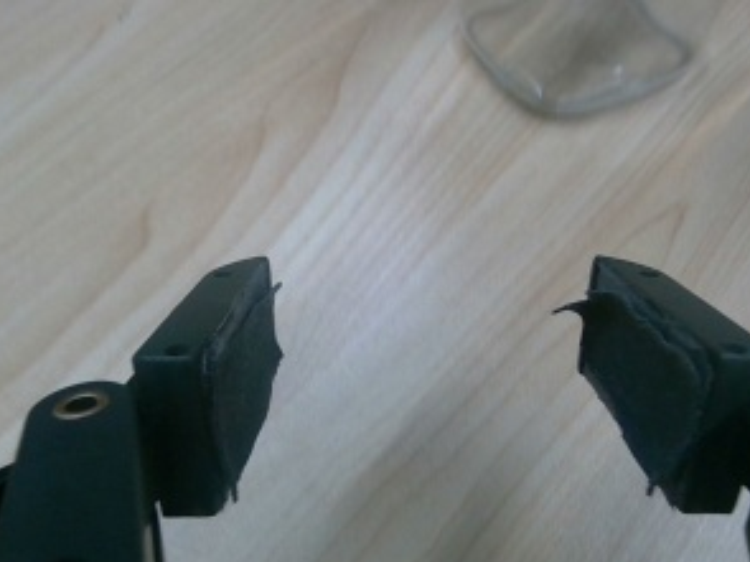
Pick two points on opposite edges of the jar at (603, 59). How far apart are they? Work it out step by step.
Actual span ≈ 7.5 cm
Edge pixels: (476, 59), (690, 59)
Span in the image = 690 - 476 = 214 px
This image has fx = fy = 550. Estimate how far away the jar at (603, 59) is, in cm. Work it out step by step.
Depth = focal length · actual span / span in the image = 550 · 7.5 / 214 = 19.3 cm
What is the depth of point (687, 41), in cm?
19.7
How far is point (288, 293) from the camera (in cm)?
16.0
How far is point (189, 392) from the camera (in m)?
0.074
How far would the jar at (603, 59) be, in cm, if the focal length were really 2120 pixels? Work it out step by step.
Depth = focal length · actual span / span in the image = 2120 · 7.5 / 214 = 74.3 cm
